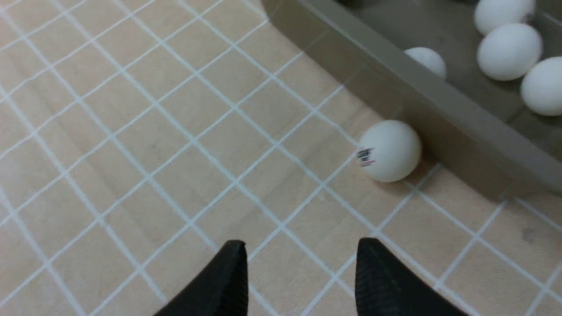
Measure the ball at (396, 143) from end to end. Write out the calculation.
Physical span ≈ 3.9 cm
Edge pixels: (367, 173), (412, 128)
Span in pixels = √((412 - 367)² + (173 - 128)²) = 64 px
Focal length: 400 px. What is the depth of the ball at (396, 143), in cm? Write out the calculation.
Depth = focal length · physical span / span in pixels = 400 · 3.9 / 64 = 24.4 cm
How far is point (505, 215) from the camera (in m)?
0.263
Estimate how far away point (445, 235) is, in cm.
25.8
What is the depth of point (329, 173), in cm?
28.1
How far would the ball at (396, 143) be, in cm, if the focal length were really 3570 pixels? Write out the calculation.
Depth = focal length · physical span / span in pixels = 3570 · 3.9 / 64 = 217.5 cm
